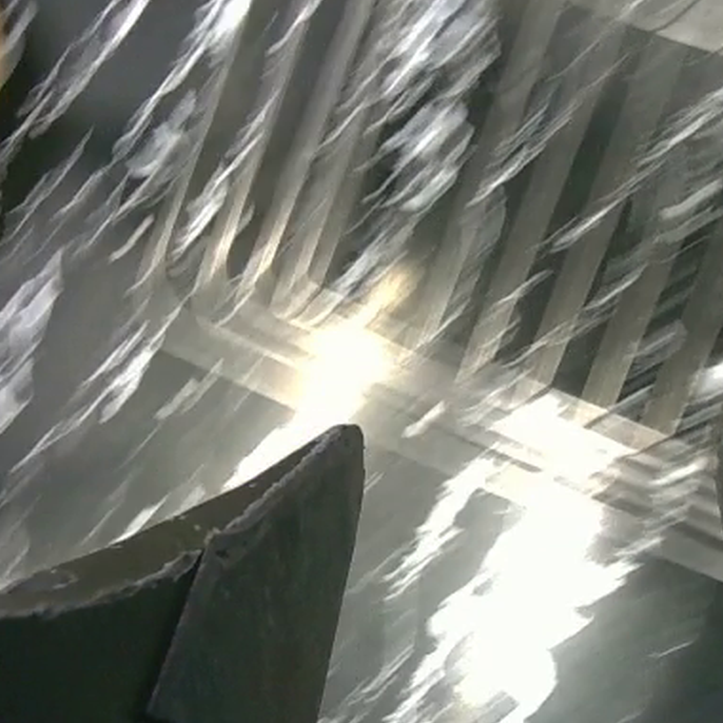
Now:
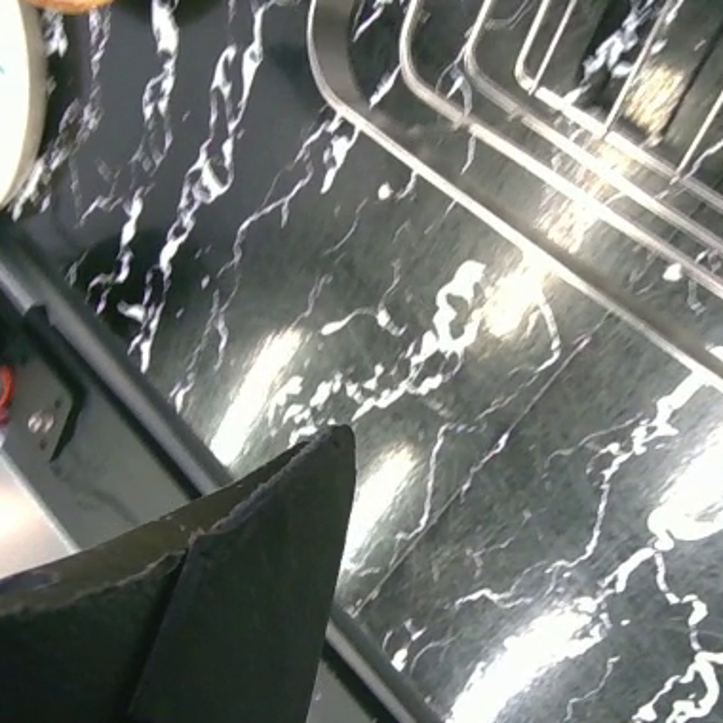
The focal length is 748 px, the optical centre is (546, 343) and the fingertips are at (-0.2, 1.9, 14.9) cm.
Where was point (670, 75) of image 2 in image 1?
[411, 275]
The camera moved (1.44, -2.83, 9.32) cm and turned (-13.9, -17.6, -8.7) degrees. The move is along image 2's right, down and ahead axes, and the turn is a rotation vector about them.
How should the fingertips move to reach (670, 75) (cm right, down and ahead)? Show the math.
In image 1: (411, 275)
Lens distortion: small
Corrected for the turn = (411, 275) rotated by (13.9, 17.6, 8.7) degrees = (669, 81)
Shift in y = 81 - 75 = 6 px, too small to triangulate
Depth ≈ 26.5 cm
Right of the camera = (x - centre x) * depth / focal length = (670 - 546) * 26.5 / 748 = 4.4 cm
Down from the camera = (y - centre y) * depth / focal length = (75 - 343) * 26.5 / 748 = -9.5 cm
From the fingertips = (right, down, depth) - fingertips = (4.4, -9.5, 26.5) - (-0.2, 1.9, 14.9) = (4.6, -11.4, 11.6) cm
Is that point where the fingertips would close? no
